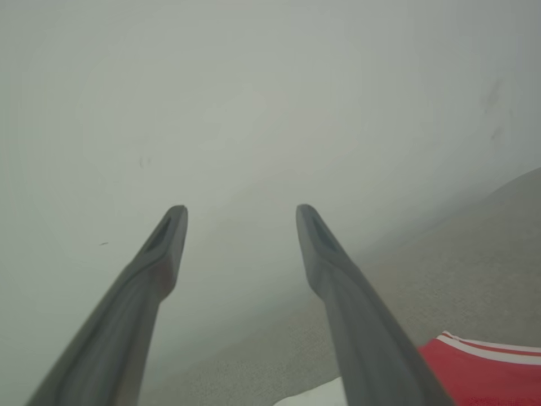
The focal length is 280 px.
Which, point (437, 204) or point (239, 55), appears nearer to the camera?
point (239, 55)

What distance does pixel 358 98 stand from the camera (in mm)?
476

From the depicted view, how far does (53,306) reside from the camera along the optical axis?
408 millimetres

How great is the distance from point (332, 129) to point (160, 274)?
44.6cm

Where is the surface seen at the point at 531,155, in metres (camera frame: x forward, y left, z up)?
(0.684, -0.637, 0.115)

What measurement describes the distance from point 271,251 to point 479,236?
329 mm

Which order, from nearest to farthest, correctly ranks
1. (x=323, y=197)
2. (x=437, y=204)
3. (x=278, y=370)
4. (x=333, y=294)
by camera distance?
1. (x=333, y=294)
2. (x=278, y=370)
3. (x=323, y=197)
4. (x=437, y=204)

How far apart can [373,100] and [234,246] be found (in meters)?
0.355

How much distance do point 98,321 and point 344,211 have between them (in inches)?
20.16

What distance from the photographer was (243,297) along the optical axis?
1.718ft

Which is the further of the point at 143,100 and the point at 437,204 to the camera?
the point at 437,204

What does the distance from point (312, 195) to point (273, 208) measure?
0.250ft

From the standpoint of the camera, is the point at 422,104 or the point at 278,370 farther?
the point at 422,104

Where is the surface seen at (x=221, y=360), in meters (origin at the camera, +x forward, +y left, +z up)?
(0.359, 0.064, -0.205)

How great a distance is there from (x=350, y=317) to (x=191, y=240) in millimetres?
416

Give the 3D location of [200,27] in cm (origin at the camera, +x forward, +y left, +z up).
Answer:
(36.2, 9.6, 24.3)

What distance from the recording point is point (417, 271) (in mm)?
404

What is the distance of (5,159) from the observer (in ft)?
1.077

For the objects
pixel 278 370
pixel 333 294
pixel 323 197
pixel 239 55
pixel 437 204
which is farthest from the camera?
pixel 437 204

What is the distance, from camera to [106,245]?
0.409 meters

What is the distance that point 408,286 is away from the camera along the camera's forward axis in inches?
15.06

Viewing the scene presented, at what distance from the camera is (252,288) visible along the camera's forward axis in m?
0.523

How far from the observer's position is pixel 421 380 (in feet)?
0.170
